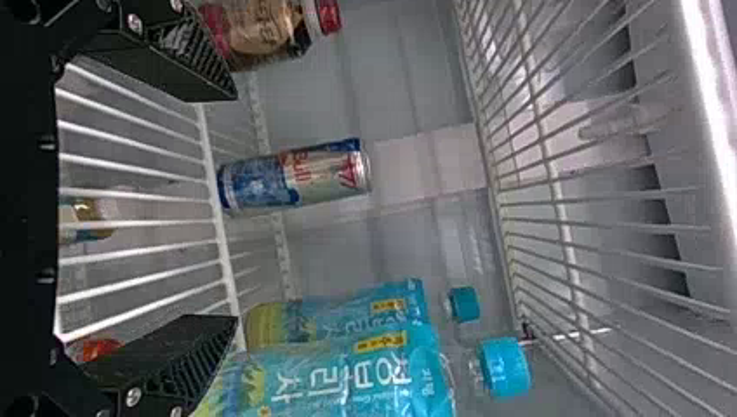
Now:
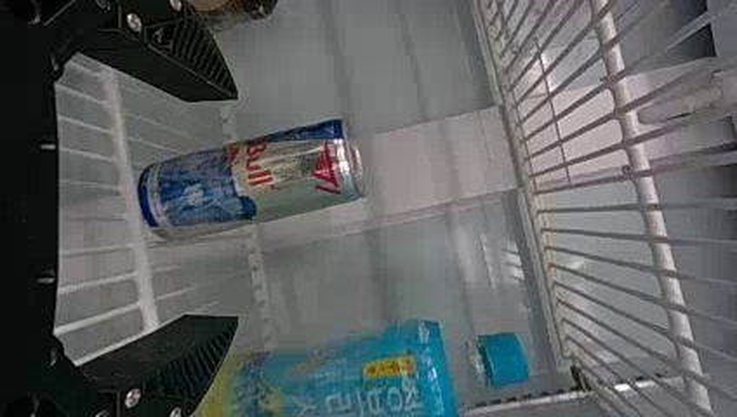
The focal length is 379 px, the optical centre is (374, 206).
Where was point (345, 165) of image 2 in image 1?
[360, 169]
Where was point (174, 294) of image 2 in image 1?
[235, 257]
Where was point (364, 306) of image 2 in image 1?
[365, 277]
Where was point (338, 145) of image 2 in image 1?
[356, 155]
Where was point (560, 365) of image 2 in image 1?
[516, 324]
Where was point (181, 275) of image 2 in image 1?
[237, 244]
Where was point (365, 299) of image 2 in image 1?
[366, 272]
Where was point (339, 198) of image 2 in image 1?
[356, 192]
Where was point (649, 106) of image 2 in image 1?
[587, 127]
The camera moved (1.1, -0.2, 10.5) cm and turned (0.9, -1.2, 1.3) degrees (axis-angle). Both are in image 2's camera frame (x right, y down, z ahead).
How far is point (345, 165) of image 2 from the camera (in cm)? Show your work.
In image 1: (360, 169)
Lens distortion: small
Without the rotation = (360, 169) rotated by (-0.9, 1.2, -1.3) degrees = (367, 175)
Shift in x = 367 - 345 = 22 px
Pixels from centre = 367 - 374 = -7 px
Depth = (focal length * move right - pixels from centre * move ahead) / shift = (379 * 1.1 - (-7) * 10.5) / 22 = (416.9 - (-73.5)) / 22 = 490.4 / 22 = 22.3 cm
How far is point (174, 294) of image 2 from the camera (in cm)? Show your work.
In image 1: (235, 257)
Lens distortion: small
Without the rotation = (235, 257) rotated by (-0.9, 1.2, -1.3) degrees = (245, 266)
Shift in x = 245 - 174 = 71 px
Pixels from centre = 245 - 374 = -129 px
Depth = (focal length * move right - pixels from centre * move ahead) / shift = (379 * 1.1 - (-129) * 10.5) / 71 = (416.9 - (-1354.5)) / 71 = 1771.4 / 71 = 24.9 cm
